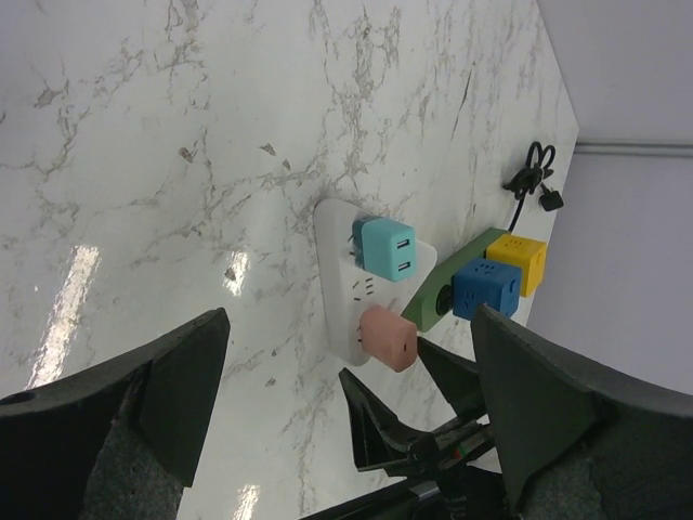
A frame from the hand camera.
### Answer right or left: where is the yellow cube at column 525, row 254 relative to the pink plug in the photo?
right

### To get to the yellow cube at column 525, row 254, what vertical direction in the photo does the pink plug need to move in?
up

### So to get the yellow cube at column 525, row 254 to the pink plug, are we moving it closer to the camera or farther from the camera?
closer

